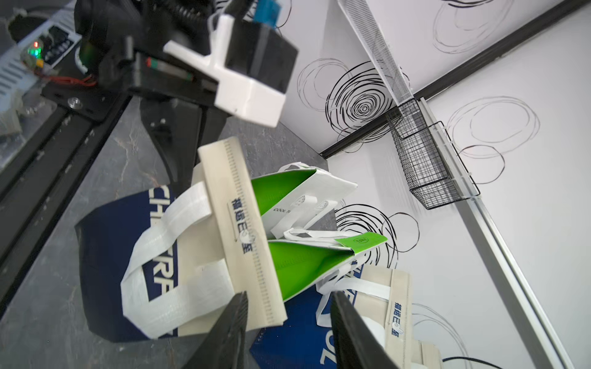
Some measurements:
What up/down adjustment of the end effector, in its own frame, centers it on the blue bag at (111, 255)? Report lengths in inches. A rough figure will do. 2in down
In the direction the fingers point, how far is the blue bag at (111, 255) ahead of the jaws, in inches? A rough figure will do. 3in
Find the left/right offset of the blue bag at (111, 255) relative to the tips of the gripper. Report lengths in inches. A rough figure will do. 6in to the left
